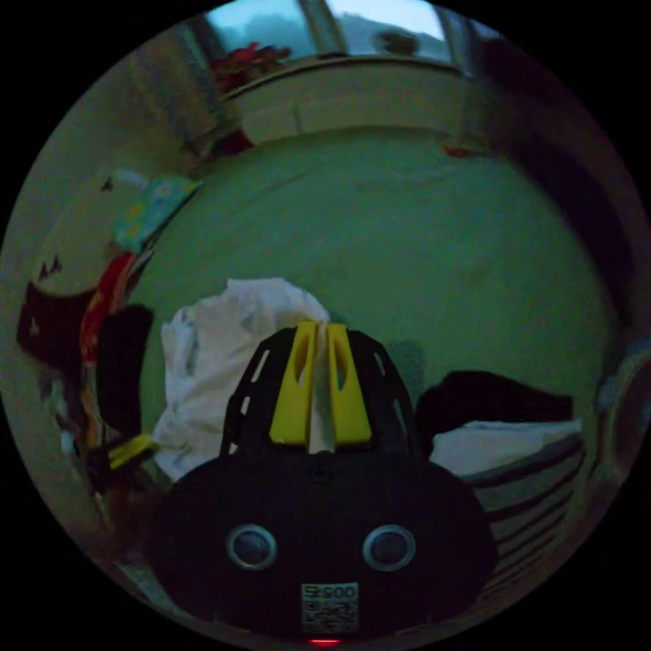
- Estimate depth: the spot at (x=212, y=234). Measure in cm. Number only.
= 52.8
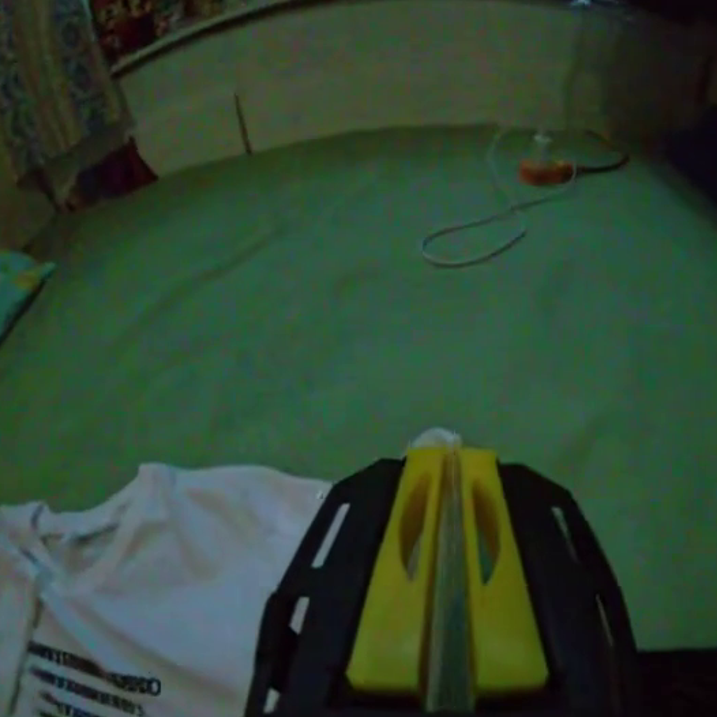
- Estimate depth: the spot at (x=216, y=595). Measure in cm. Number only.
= 31.3
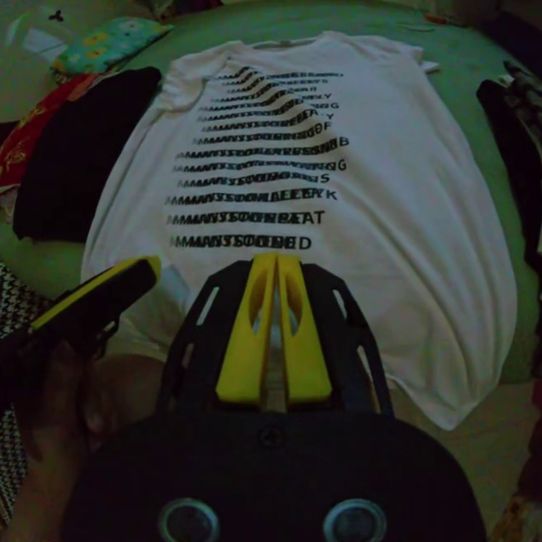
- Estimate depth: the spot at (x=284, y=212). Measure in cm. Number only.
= 26.5
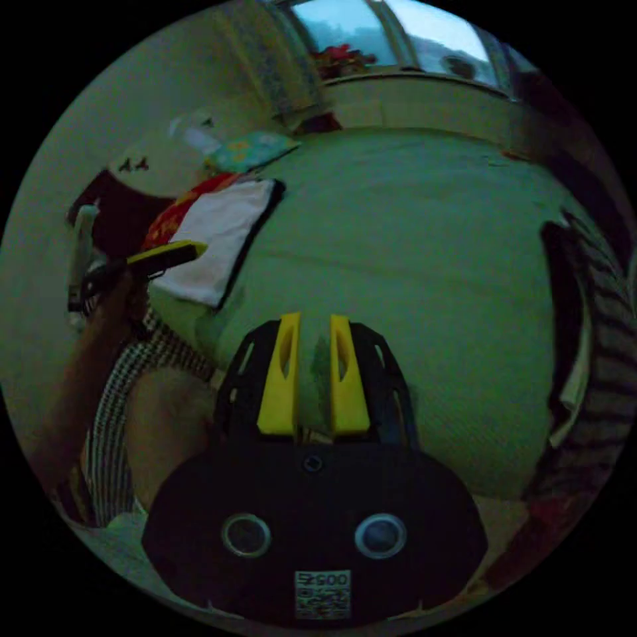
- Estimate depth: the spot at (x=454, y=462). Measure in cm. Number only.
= 15.4
